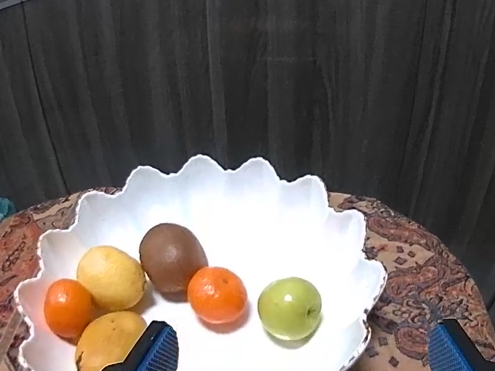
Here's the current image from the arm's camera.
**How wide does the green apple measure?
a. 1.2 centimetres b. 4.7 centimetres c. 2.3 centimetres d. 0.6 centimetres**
b.

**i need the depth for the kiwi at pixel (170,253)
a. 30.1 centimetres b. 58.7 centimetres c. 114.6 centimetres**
a.

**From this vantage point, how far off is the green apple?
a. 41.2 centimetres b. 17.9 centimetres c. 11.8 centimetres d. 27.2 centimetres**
d.

